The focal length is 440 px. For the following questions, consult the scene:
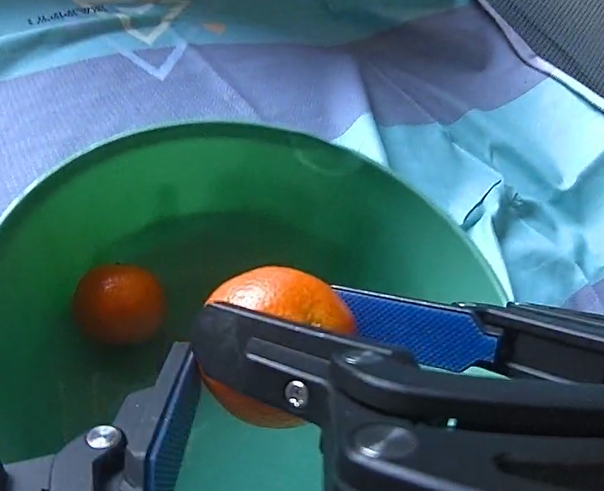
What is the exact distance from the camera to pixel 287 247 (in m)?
0.23

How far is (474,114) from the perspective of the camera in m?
0.48

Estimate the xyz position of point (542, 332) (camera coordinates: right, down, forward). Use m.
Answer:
(0.065, 0.023, 0.103)

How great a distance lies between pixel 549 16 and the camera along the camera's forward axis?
494mm

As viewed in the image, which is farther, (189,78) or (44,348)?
(189,78)

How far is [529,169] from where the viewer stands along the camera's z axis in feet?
1.44

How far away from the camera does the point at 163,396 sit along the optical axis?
84mm

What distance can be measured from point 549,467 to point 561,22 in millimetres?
671

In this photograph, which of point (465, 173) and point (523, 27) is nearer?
point (465, 173)

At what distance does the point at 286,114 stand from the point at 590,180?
349mm

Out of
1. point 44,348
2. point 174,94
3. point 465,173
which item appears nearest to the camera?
point 44,348

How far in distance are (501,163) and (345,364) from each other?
0.46m

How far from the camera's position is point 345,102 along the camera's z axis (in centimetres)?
38.8

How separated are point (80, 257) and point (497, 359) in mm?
165

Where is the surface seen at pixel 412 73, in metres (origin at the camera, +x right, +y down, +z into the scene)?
(0.140, -0.214, 0.501)

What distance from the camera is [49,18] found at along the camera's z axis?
342 mm

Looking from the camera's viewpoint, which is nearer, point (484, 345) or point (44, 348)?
point (484, 345)

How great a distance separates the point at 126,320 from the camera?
16.8 centimetres

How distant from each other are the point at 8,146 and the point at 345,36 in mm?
424

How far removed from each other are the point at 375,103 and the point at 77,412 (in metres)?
0.39

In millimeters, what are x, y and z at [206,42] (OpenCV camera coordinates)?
(-93, -203, 392)

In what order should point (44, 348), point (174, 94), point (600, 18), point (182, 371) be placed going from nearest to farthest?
point (182, 371), point (44, 348), point (174, 94), point (600, 18)

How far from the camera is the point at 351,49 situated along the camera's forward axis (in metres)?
0.50
